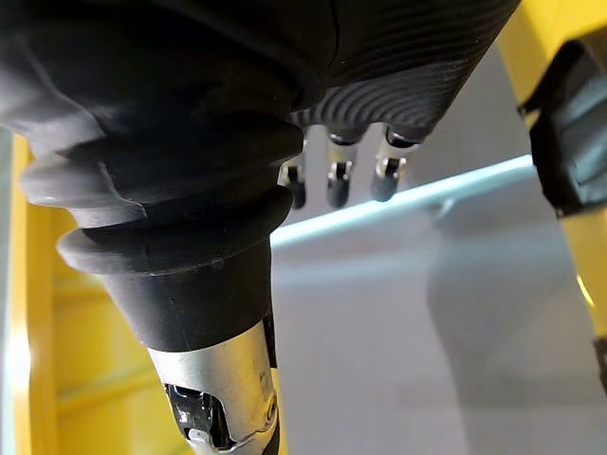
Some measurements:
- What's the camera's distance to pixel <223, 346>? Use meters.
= 0.078
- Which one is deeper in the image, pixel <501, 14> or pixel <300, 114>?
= pixel <300, 114>
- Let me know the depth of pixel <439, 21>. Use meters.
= 0.067
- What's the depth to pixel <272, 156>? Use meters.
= 0.061
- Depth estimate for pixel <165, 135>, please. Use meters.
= 0.049
